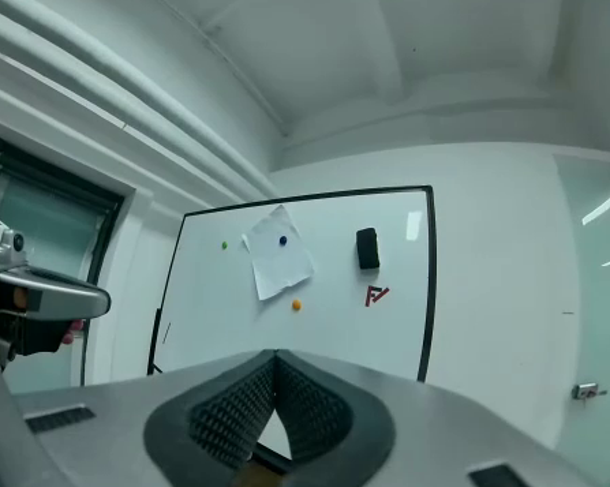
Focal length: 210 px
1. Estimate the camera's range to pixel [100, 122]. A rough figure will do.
68 cm
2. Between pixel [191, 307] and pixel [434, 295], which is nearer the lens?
pixel [434, 295]
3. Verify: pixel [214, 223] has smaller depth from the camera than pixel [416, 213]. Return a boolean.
false
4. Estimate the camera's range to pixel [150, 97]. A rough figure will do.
60 cm
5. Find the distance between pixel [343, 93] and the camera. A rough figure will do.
189 cm
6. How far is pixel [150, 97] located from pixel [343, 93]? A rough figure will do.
191 cm
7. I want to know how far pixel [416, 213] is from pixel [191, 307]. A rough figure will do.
96 cm
